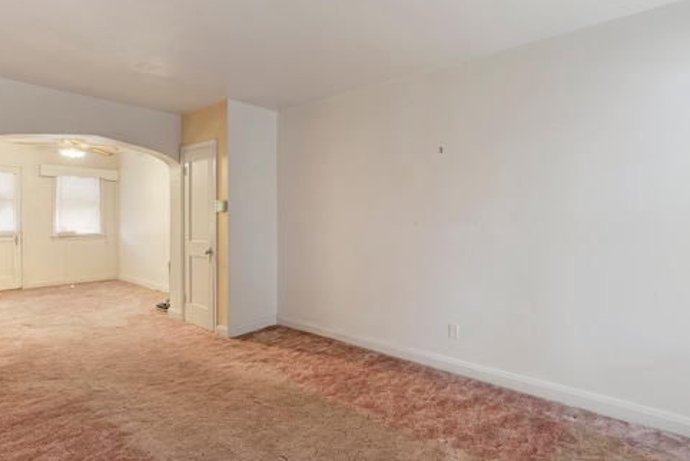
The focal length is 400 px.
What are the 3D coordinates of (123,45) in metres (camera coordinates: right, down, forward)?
(-1.67, -1.40, 2.90)

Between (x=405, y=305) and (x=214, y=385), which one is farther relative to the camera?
(x=405, y=305)

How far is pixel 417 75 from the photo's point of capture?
3.74 metres

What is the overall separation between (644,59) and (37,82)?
5.03 meters

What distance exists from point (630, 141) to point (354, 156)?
7.63ft

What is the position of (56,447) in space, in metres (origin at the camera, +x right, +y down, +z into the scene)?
(-1.70, 1.28, 2.32)

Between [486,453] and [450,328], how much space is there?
1.28m

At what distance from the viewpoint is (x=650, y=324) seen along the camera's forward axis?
2.75 metres

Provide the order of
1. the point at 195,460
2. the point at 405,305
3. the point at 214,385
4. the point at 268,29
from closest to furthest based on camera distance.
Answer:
the point at 195,460, the point at 268,29, the point at 214,385, the point at 405,305

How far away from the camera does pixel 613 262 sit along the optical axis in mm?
2864

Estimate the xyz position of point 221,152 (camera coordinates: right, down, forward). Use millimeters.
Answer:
(-1430, -897, 4518)

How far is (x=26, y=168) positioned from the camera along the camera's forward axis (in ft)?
23.1

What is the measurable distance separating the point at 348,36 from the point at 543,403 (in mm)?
3030

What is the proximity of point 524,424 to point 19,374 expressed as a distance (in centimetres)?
400

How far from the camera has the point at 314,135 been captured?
4.58 m

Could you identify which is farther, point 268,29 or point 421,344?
point 421,344

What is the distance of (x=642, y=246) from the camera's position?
277 centimetres

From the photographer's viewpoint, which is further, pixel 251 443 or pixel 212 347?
pixel 212 347

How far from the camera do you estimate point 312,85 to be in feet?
13.1

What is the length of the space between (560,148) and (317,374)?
2635mm

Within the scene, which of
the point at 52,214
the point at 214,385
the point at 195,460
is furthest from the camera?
the point at 52,214

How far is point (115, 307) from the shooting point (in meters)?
5.81

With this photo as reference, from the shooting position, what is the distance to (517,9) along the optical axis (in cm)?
262
